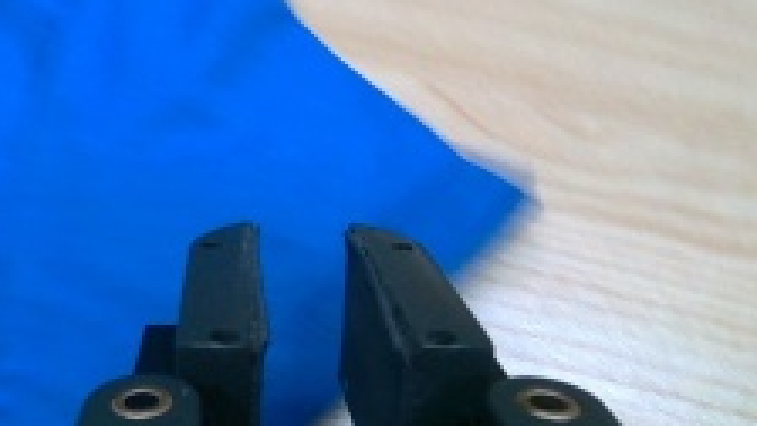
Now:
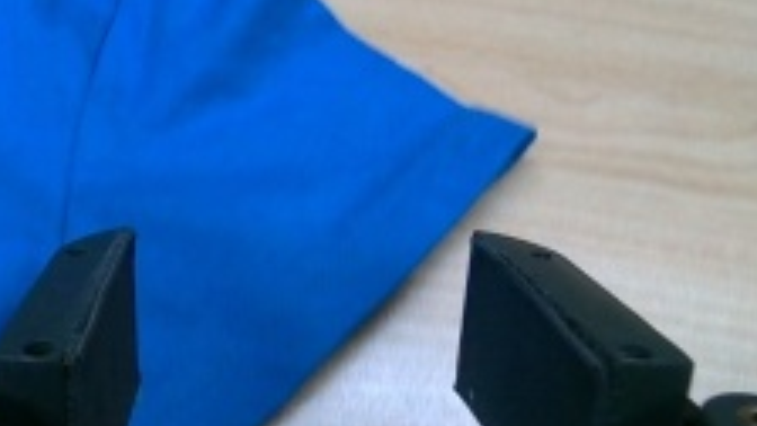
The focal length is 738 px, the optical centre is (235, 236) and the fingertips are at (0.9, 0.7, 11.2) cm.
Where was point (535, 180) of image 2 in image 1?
[540, 225]
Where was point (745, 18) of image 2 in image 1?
out of view
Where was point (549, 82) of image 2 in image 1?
[562, 114]
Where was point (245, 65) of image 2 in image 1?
[214, 90]
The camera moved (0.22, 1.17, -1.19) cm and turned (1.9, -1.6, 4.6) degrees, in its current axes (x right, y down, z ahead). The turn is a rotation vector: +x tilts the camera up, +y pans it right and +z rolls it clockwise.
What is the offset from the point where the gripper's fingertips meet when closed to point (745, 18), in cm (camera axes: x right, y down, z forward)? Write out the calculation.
In image 1: out of view, so can't triangulate
Depth ≈ 18.1 cm
Right of the camera ≈ 12.7 cm
Down from the camera ≈ -5.4 cm
From the fingertips = (right, down, depth) - fingertips = (12.7, -5.4, 18.1) - (0.9, 0.7, 11.2) = (11.8, -6.1, 6.9) cm
If I closed now, would that point be between the fingertips? no
